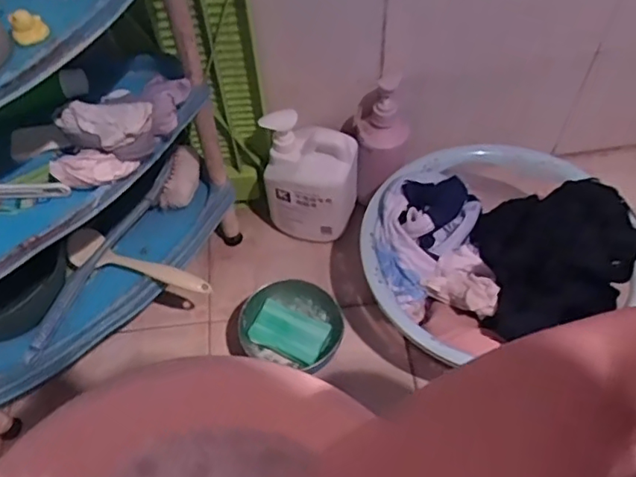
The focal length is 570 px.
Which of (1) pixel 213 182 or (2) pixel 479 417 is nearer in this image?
(2) pixel 479 417

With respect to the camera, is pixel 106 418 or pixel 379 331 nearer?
pixel 106 418

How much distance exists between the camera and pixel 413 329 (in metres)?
0.74

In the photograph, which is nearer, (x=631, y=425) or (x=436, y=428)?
(x=631, y=425)

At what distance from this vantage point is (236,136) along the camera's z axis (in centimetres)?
91.5

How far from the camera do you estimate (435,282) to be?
81.3 cm

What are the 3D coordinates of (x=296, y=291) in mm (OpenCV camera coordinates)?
(-33, 80, 866)

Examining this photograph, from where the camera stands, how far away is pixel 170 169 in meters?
0.84

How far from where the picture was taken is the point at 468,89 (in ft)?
4.33

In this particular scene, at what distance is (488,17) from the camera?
1041 millimetres

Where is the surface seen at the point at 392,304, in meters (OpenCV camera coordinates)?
(0.102, 0.091, 0.793)

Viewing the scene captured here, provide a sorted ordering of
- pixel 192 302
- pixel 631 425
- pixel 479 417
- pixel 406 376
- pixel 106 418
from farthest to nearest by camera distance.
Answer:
pixel 192 302 > pixel 406 376 > pixel 106 418 > pixel 479 417 > pixel 631 425

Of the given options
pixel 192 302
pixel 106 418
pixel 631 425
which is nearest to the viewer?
pixel 631 425

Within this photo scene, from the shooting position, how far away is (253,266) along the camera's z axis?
984 millimetres

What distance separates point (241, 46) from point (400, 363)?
1.667 ft

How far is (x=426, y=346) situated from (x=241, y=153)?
444 mm

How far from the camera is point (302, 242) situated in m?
0.99

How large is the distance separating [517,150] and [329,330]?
40.4cm

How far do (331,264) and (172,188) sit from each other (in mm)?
291

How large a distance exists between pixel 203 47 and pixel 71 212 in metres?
0.30

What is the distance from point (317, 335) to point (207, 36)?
0.44 metres

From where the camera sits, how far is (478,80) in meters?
1.25

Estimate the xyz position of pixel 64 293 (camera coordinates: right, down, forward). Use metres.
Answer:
(-0.348, 0.075, 0.770)
